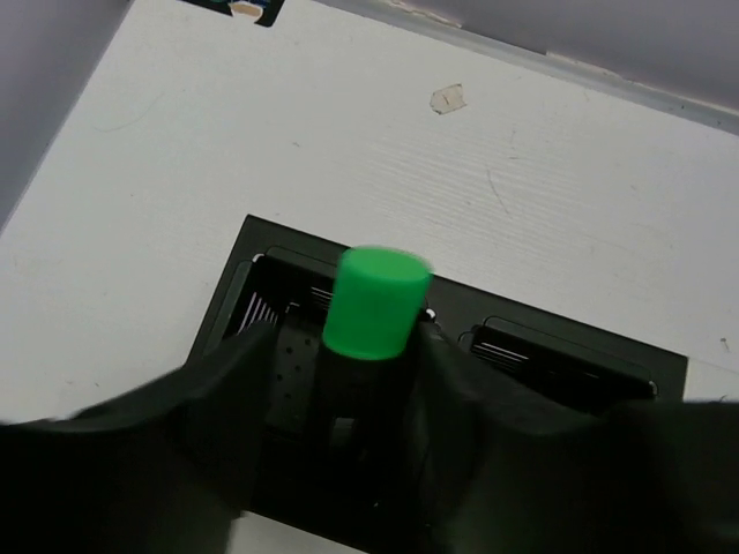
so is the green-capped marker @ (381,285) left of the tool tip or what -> no
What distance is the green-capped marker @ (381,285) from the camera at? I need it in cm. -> 12.6 cm
